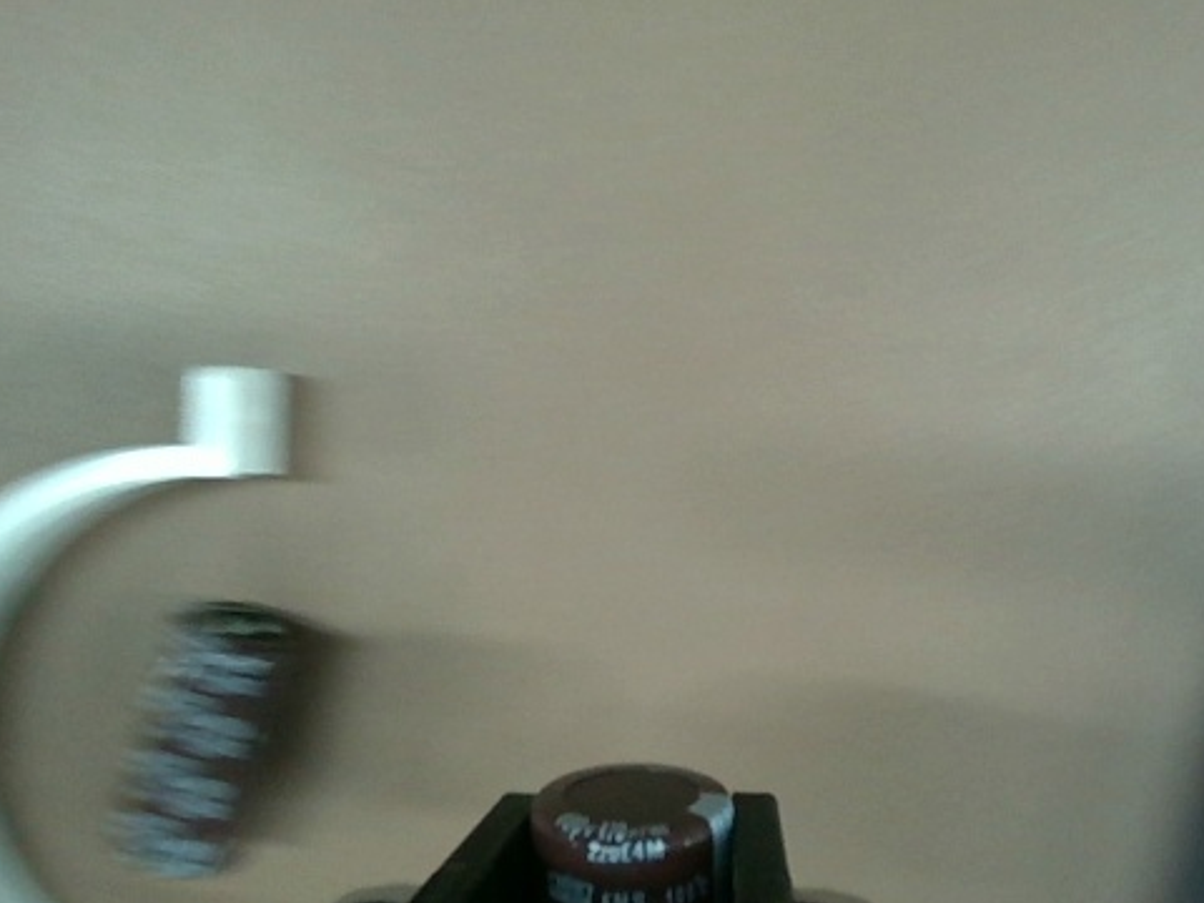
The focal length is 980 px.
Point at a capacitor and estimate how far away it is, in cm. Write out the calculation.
Pixel: (227, 663)
Edges: (148, 871), (251, 604)
Span in pixels = √((251 − 148)² + (871 − 604)²) = 286 px
Actual span ≈ 6.7 cm
Distance = focal length × actual span ÷ span in pixels = 980 × 6.7 ÷ 286 = 23.0 cm
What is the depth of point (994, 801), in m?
0.262
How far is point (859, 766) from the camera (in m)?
0.260
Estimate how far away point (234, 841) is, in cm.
23.6
